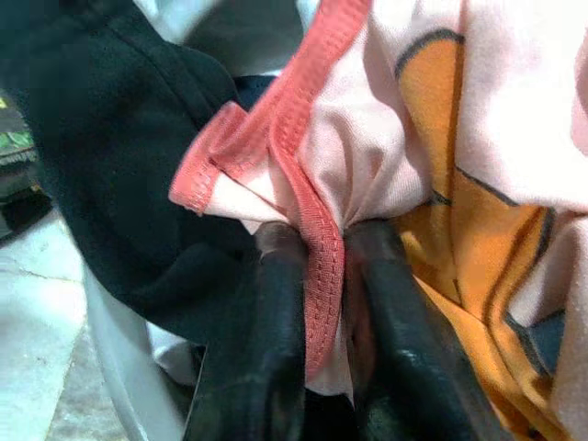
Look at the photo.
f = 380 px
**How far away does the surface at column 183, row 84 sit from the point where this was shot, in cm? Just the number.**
11.6

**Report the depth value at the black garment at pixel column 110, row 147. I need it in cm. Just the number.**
11.4

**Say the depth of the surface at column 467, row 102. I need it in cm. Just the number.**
6.7

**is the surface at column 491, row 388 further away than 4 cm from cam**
yep

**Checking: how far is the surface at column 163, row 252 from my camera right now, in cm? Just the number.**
12.2

